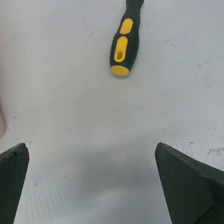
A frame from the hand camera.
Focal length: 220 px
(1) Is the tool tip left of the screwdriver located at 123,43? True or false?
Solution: true
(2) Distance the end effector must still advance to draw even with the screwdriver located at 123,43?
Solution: 12.9 centimetres
